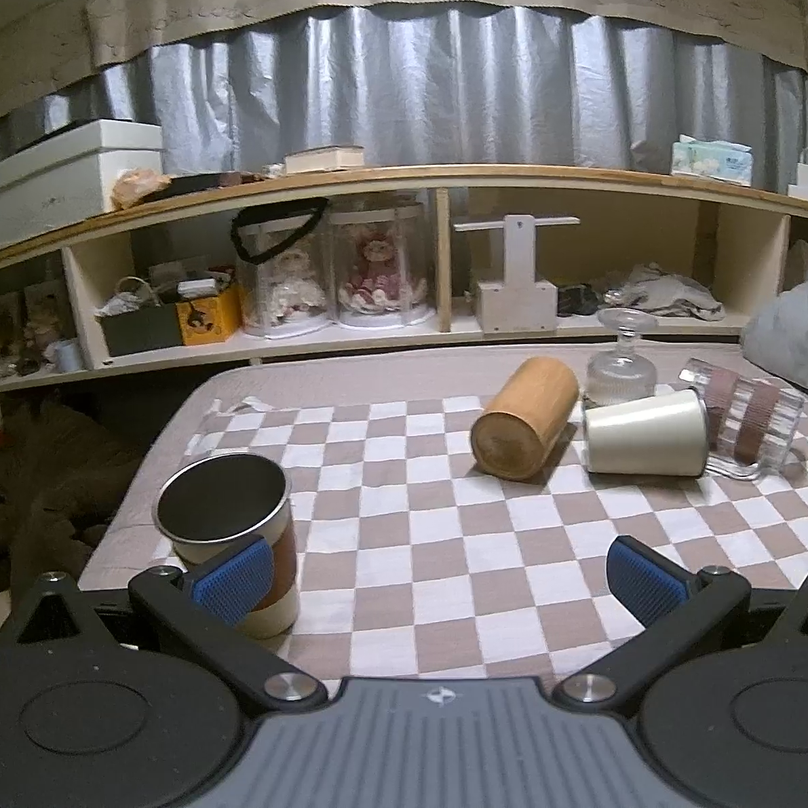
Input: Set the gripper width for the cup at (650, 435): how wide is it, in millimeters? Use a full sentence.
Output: A gripper closing on the cup at (650, 435) needs an opening of about 66 millimeters.
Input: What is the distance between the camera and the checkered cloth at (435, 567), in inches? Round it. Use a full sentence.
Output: In this image, the depth of the checkered cloth at (435, 567) is roughly 14 inches.
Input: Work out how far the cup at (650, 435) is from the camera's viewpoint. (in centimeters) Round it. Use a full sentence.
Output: In camera coordinates, the cup at (650, 435) has a depth of 41 centimeters.
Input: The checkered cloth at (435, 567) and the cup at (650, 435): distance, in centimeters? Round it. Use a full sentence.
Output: Measured point to point, the checkered cloth at (435, 567) and the cup at (650, 435) are 21 centimeters apart.
